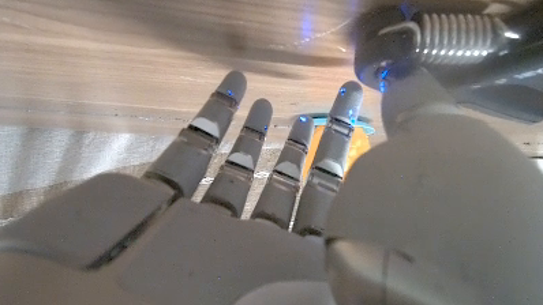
pixel of the metal spring: x=449, y=30
the point at x=285, y=79-the point at x=11, y=87 closer to camera: the point at x=285, y=79
